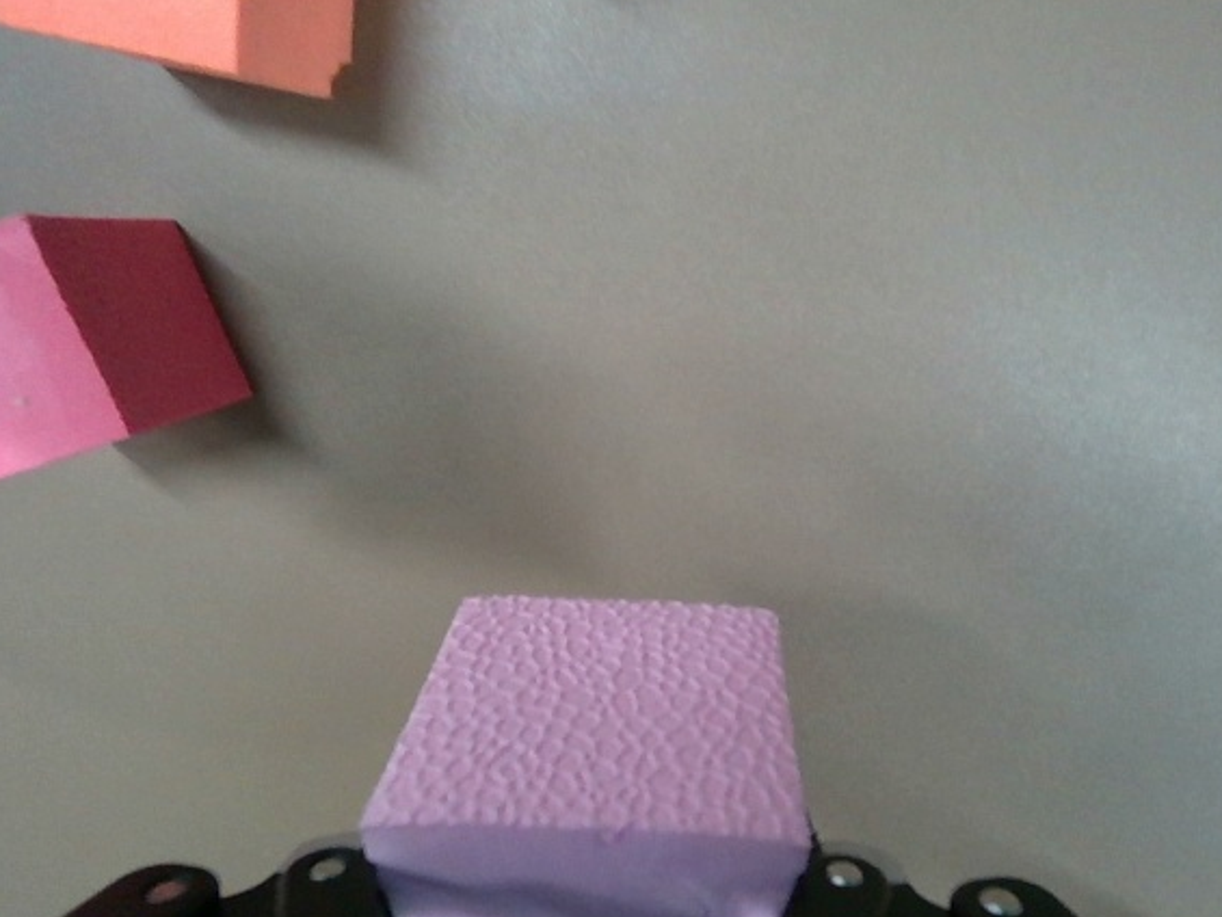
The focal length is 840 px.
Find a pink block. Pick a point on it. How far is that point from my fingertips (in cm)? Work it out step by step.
Where the fingertips would meet: at (609, 821), depth ≈ 16.4 cm
Pink block: at (96, 342), depth ≈ 21.9 cm
Forward = object depth − fingertip depth = 21.9 − 16.4 = 5.5 cm
Right of the fingertips ≈ -13.9 cm
Down from the fingertips ≈ -10.5 cm
Straight-line distance = √(forward² + right² + down²) = √(5.5² + (-13.9)² + (-10.5)²) = 18.3 cm
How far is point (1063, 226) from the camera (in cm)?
24.0
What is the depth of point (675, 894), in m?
0.114
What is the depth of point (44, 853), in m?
0.353
